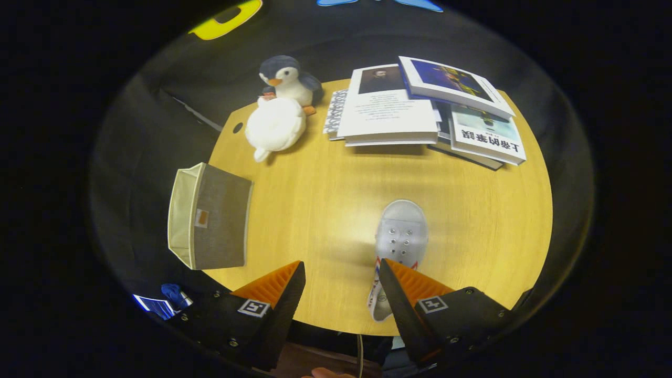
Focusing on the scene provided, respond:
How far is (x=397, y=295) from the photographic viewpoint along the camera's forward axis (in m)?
0.091

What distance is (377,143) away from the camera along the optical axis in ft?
0.933

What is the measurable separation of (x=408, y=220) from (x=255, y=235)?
0.364 m

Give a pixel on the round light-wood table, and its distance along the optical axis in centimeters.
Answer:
(325, 210), 35.2 centimeters

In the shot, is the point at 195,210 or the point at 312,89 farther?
the point at 312,89

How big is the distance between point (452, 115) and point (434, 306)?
0.337m

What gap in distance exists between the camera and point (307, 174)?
387 millimetres

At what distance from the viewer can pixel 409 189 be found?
30.8cm

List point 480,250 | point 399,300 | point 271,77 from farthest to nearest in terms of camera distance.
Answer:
point 271,77, point 480,250, point 399,300

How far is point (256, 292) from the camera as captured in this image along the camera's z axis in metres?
0.085

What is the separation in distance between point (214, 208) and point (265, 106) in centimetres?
29.8

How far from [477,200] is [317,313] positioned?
0.432 m

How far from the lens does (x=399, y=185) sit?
0.316m

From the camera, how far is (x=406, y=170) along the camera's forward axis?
318 millimetres

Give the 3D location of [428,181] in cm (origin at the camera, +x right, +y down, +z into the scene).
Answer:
(16.4, -3.0, 30.0)

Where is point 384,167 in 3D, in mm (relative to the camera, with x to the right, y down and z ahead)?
(85, -66, 335)

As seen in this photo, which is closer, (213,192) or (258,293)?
(258,293)

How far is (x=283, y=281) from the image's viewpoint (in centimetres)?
10.6
